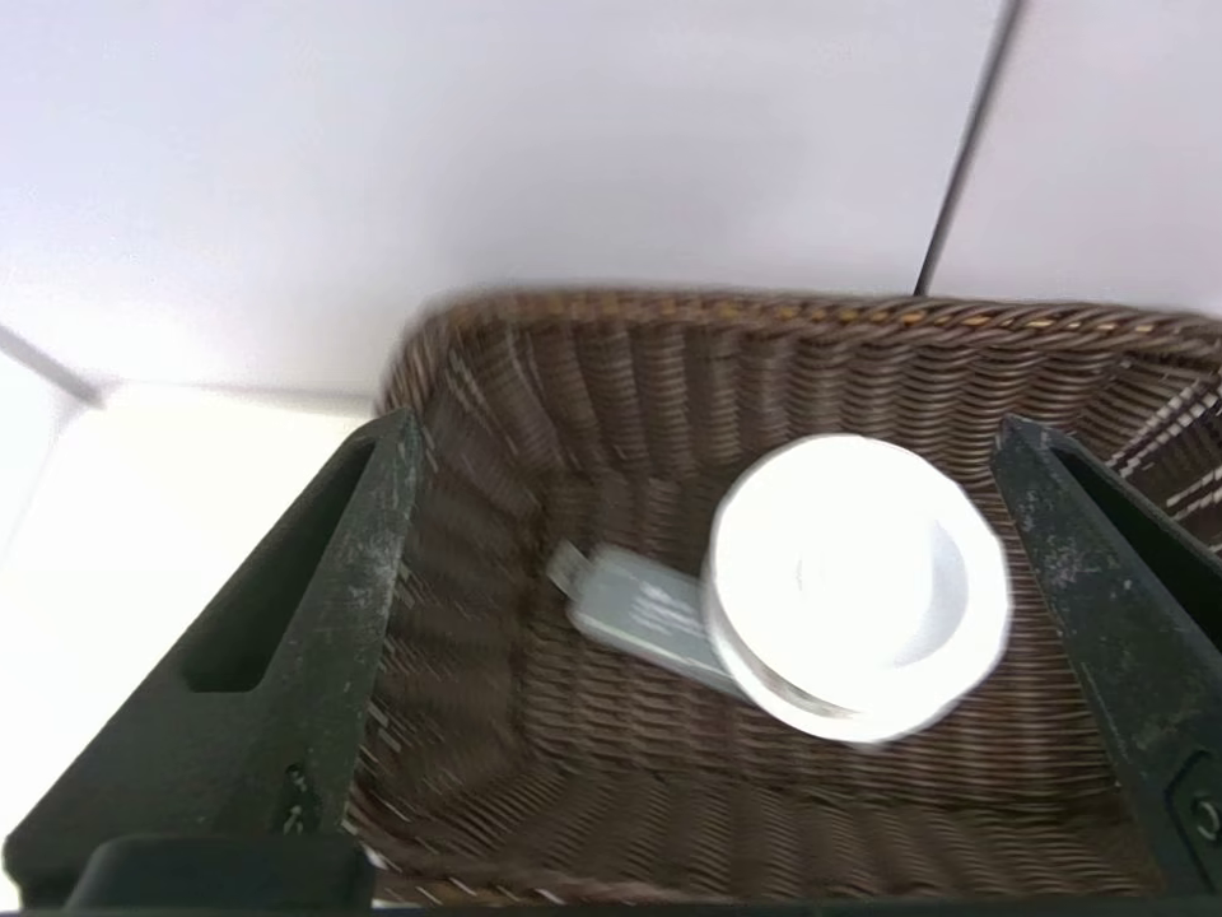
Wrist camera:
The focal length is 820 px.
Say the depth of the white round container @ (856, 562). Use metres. 0.301 m
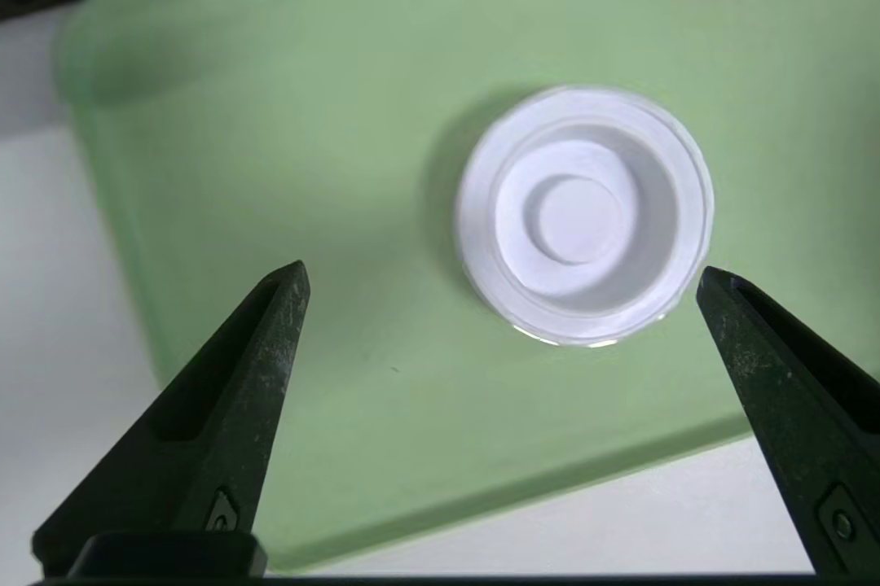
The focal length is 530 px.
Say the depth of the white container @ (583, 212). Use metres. 0.225 m
